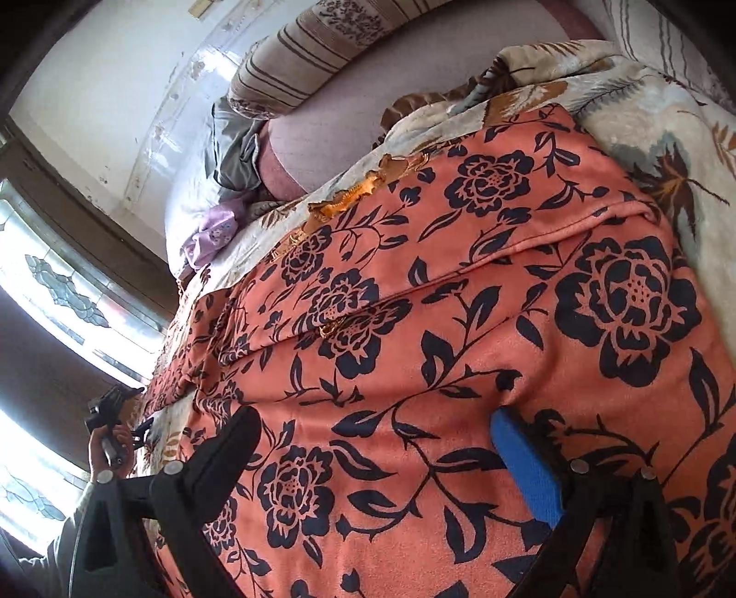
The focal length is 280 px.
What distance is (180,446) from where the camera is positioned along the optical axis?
10.33 inches

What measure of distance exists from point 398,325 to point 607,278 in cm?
11.7

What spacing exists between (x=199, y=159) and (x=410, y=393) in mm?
848

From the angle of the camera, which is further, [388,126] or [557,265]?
[388,126]

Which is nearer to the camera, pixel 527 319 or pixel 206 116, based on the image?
pixel 527 319

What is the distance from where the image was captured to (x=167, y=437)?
33.4 centimetres

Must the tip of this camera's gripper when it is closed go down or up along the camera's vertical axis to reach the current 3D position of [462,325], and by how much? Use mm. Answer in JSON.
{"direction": "up", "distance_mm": 36}

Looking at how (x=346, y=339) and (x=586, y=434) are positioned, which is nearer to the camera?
(x=586, y=434)

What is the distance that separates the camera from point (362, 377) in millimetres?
168

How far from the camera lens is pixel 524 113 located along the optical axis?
0.593ft

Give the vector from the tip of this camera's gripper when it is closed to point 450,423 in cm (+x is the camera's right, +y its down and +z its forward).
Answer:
(3.1, 0.5, -1.8)

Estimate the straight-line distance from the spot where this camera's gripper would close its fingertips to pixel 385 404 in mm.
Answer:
7

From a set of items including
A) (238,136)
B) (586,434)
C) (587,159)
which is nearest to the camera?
(586,434)

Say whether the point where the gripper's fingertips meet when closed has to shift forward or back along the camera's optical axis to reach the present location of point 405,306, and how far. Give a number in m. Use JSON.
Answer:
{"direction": "forward", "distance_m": 0.046}

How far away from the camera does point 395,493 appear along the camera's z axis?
0.111 metres

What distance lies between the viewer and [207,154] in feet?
1.841

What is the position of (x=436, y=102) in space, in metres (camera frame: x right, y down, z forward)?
(0.098, -0.344, 0.332)

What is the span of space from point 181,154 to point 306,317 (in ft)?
3.277

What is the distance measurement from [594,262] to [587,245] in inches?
0.61

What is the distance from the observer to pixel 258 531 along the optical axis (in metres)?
0.139

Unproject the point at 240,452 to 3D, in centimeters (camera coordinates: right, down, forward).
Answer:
(-4.8, 4.6, 8.6)

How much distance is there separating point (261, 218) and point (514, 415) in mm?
611

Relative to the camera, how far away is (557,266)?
0.123 meters

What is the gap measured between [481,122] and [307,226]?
0.887 ft

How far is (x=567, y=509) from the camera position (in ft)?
0.157

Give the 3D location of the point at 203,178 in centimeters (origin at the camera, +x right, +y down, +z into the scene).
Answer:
(-44.5, -38.2, 56.9)

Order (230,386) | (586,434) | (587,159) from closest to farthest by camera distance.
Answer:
(586,434)
(587,159)
(230,386)
